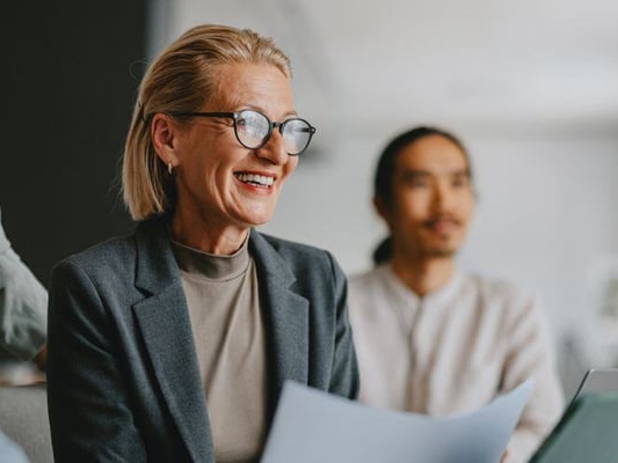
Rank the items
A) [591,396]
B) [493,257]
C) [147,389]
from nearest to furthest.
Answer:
[591,396] < [147,389] < [493,257]

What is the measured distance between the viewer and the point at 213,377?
1.43 m

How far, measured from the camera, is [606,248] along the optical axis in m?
13.1

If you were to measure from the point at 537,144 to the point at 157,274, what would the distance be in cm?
1213

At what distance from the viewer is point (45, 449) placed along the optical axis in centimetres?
160

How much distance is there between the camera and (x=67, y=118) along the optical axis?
4361mm

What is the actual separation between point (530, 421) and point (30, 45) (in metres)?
2.98

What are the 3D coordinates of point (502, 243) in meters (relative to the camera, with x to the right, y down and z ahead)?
(2.39, 0.15, 13.23)

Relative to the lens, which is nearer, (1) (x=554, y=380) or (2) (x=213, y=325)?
(2) (x=213, y=325)

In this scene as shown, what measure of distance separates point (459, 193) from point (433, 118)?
10282 mm

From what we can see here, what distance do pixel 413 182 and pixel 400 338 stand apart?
35 cm

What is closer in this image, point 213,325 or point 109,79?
point 213,325

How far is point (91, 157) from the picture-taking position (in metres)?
4.35

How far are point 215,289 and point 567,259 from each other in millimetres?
12127

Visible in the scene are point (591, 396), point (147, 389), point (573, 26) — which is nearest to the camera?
point (591, 396)

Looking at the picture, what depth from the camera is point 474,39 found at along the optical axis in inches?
337

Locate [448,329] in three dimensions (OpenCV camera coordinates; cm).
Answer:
(30, 21, 229)

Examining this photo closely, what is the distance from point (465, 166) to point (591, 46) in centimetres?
678

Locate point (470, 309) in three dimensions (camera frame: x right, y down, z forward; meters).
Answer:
(0.35, 0.17, 2.33)

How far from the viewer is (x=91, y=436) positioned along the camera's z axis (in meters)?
1.33

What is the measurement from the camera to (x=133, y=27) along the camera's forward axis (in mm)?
4399

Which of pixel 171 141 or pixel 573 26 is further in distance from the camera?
pixel 573 26

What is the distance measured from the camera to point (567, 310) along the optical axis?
13077mm
